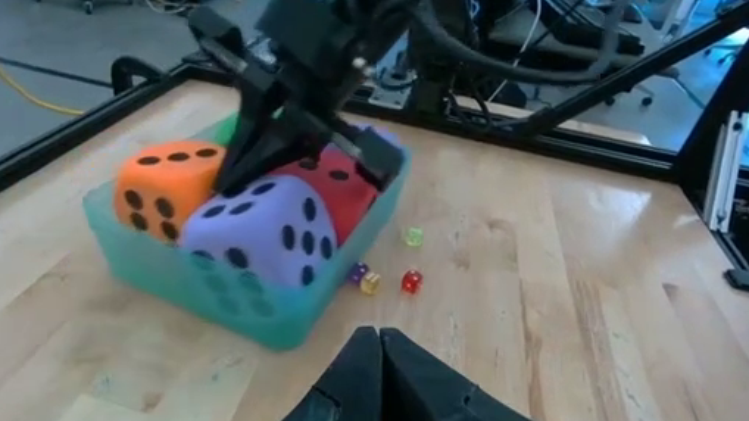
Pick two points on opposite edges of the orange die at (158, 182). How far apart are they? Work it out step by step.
True span ≈ 6.5 cm
Endpoints: (119, 169), (207, 198)
Span in pixels = sqrt((207 - 119)^2 + (198 - 169)^2) = 93 px
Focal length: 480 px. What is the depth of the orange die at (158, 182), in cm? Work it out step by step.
Distance = focal length * true span / span in pixels = 480 * 6.5 / 93 = 33.5 cm
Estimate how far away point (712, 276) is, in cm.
48.1
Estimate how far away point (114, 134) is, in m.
0.560
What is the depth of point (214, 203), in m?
0.332
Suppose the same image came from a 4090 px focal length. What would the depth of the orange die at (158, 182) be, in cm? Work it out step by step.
Distance = focal length * true span / span in pixels = 4090 * 6.5 / 93 = 285.9 cm
